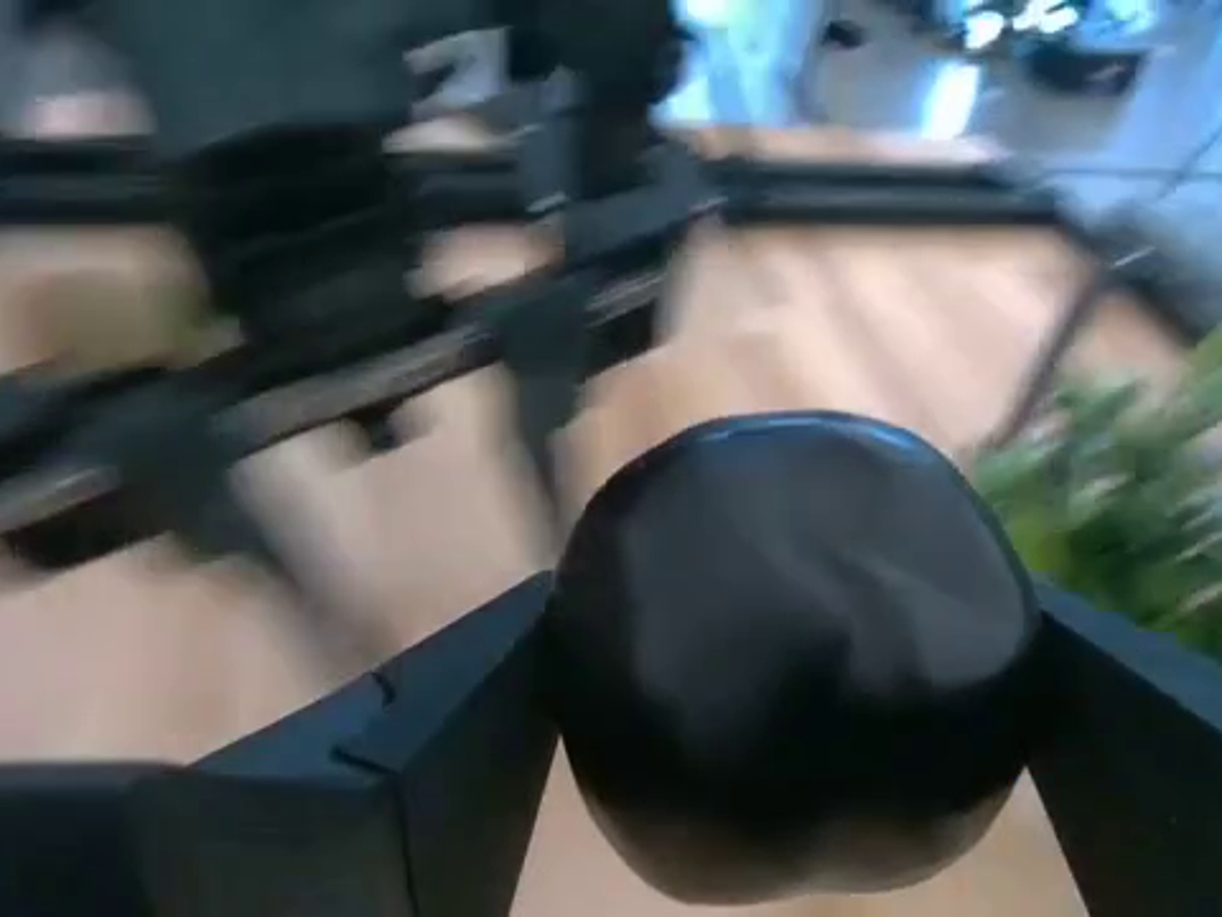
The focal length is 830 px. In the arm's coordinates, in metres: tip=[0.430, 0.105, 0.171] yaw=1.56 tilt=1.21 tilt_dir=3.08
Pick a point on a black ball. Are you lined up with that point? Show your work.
Black ball: pixel (793, 615)
Where the gripper would land if lowered vertically: (800, 603)
Offset right in the image ≈ -0.007 m
Offset up in the image ≈ -0.019 m
Image right, in the arm's axes = (cos(yaw), sin(yaw)) = (cos(1.56), sin(1.56)) = (0.011, 1.000)
Image up, in the arm's axes = (-sin(yaw), cos(yaw)) = (-1.000, 0.011)
Move = offset right × image right + offset up × image up = -0.007 × (0.011, 1.000) + (-0.019) × (-1.000, 0.011) = (0.019, -0.007) m
Target = tip + move = (0.430, 0.105) + (0.019, -0.007) = (0.449, 0.098) m
Distance to move = √(0.019² + (-0.007)²) = 0.02025 m
Lined up (within 0.02 m)? 0.02025 ≥ 0.02, so no
